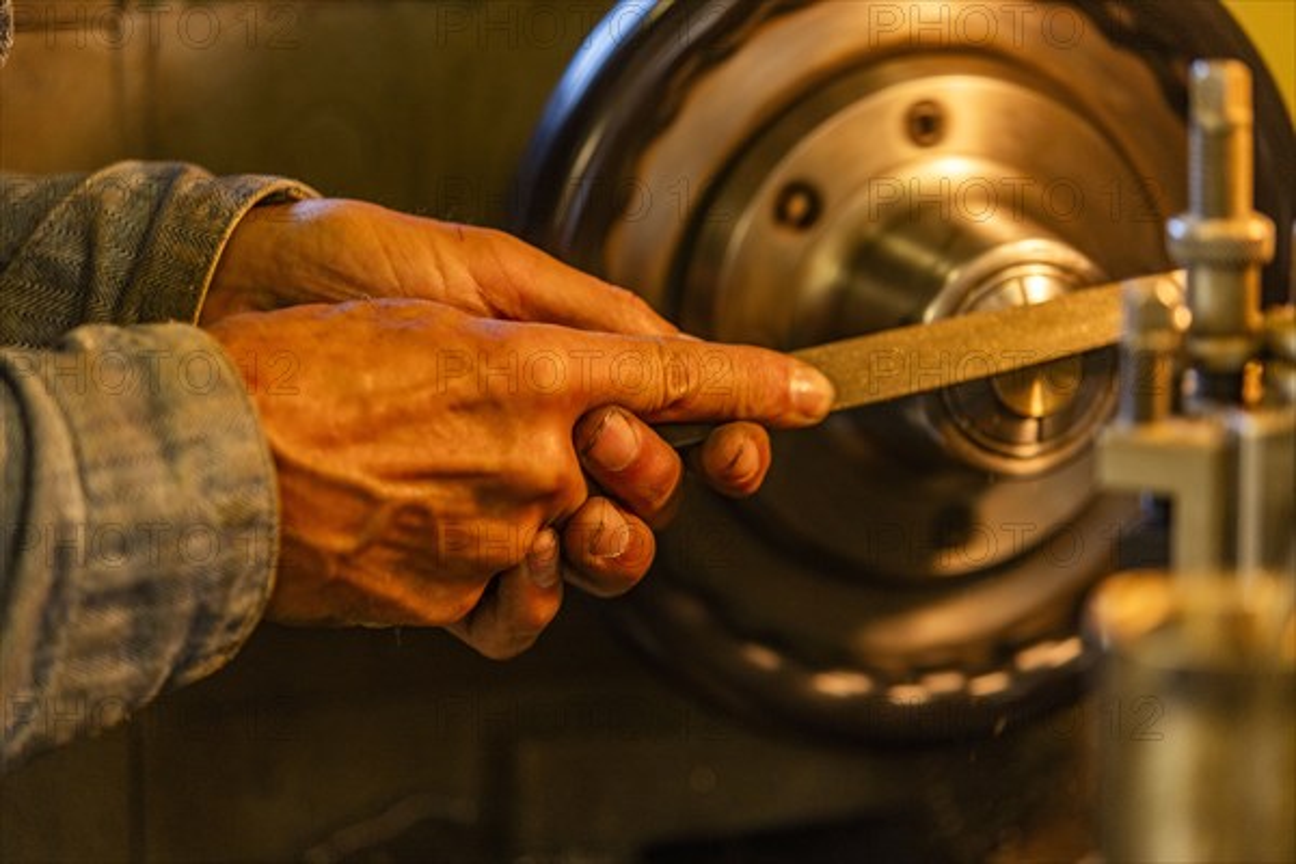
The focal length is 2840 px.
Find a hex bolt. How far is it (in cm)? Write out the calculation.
Location: (1223, 225)
Opposite edges: (1219, 61), (1223, 389)
Apparent span = √((1223 − 1219)² + (389 − 61)²) = 328 px
Physical span ≈ 8.7 cm
Depth = focal length × physical span ÷ apparent span = 2840 × 8.7 ÷ 328 = 75.3 cm
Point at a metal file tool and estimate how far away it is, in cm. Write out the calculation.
Location: (957, 351)
Opposite edges: (659, 428), (1182, 277)
Apparent span = √((1182 − 659)² + (428 − 277)²) = 544 px
Physical span ≈ 18.8 cm
Depth = focal length × physical span ÷ apparent span = 2840 × 18.8 ÷ 544 = 98.1 cm
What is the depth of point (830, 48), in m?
1.031
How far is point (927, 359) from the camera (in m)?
0.976
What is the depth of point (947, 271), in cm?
102.2
